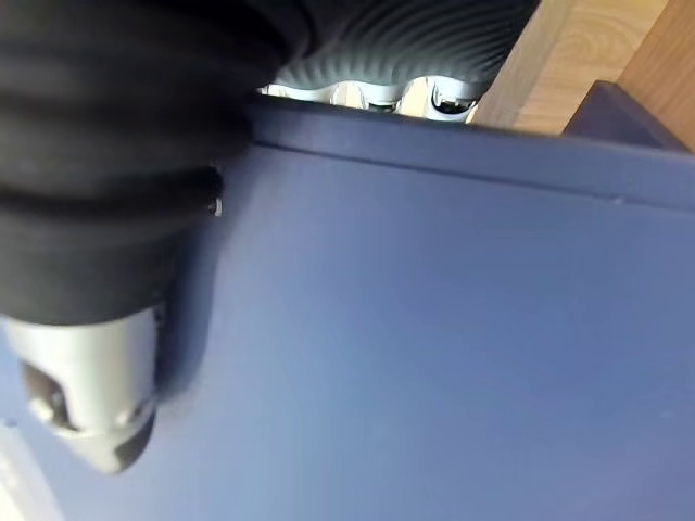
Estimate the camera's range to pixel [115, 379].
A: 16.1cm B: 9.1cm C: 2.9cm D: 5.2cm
B
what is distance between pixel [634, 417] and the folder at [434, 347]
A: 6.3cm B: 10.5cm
A
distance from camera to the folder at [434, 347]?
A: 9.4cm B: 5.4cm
A
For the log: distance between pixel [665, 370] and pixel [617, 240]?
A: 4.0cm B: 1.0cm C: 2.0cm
A
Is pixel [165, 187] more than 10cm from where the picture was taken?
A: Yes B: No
B
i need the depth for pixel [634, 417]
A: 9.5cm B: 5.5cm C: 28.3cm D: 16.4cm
A
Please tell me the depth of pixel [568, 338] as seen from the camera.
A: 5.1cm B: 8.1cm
B
